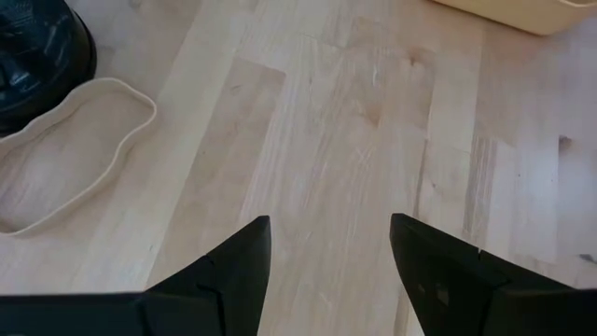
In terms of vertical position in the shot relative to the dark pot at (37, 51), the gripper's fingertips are further down.
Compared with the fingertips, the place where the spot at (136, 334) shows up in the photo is lower.
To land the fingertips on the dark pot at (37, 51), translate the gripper 20 centimeters left, 6 centimeters up and 13 centimeters forward.
